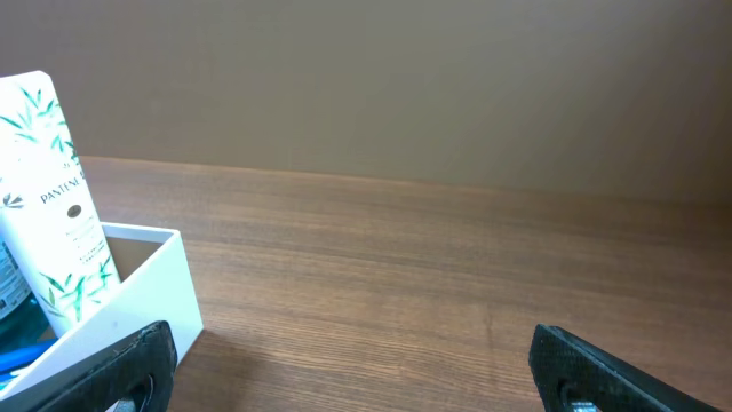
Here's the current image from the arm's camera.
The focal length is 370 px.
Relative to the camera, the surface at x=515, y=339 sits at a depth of 32.8 cm.
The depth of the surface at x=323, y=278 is 39.4 cm.
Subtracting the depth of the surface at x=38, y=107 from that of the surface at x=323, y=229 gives 25.8 cm.
